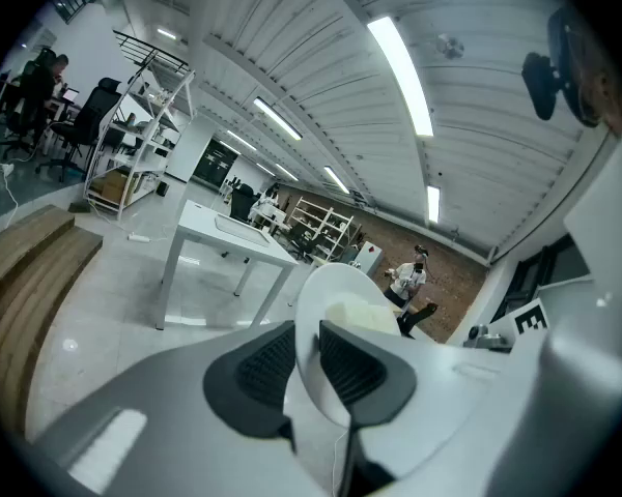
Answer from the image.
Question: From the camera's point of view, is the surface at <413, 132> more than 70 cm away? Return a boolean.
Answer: True

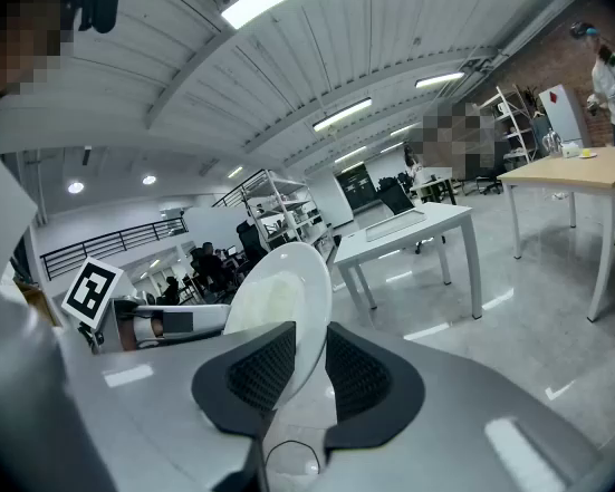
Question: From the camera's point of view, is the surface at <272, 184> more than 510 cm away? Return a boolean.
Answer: False

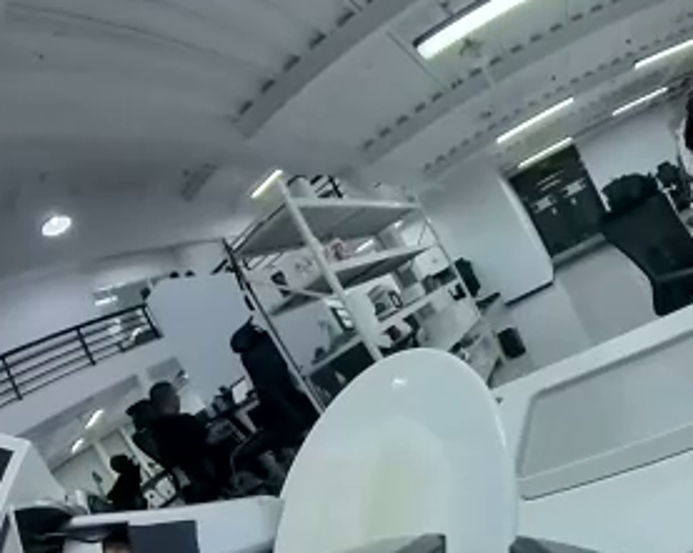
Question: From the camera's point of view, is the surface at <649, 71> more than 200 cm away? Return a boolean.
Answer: True

